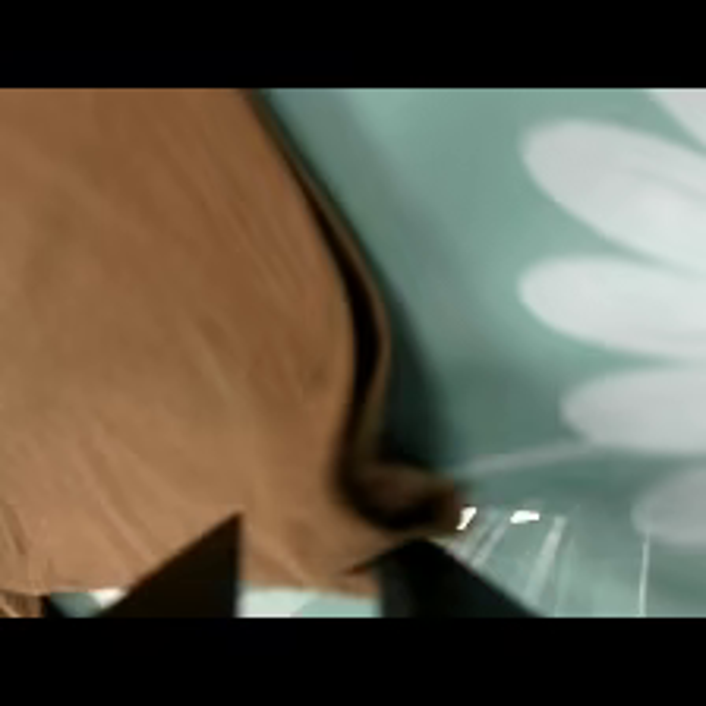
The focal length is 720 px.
checking depth order, the spot at pixel <405, 594> or the spot at pixel <184, 594> nearer the camera?
the spot at pixel <184, 594>
I want to know how far the spot at pixel <395, 556> is from the camera. Round it.
0.18 metres
Judging by depth only, is the spot at pixel <206, 594> nearer to the viewer than the spot at pixel <395, 597>? Reply YES or NO.
YES
How far is the spot at pixel <405, 594> to the spot at pixel <184, 594>? Round it.
0.05 metres
